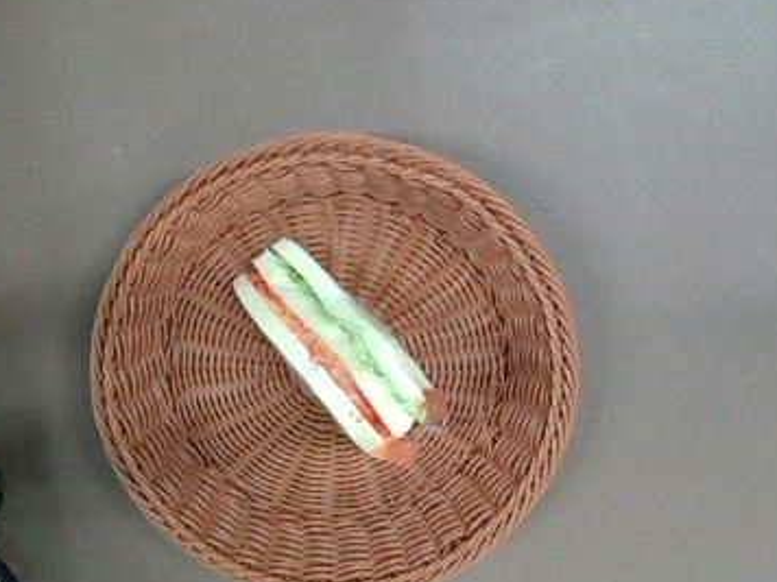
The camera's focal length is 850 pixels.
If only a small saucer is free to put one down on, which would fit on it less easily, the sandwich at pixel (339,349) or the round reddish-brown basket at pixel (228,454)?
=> The round reddish-brown basket
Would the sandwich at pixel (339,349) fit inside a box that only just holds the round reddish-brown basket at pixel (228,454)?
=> Yes
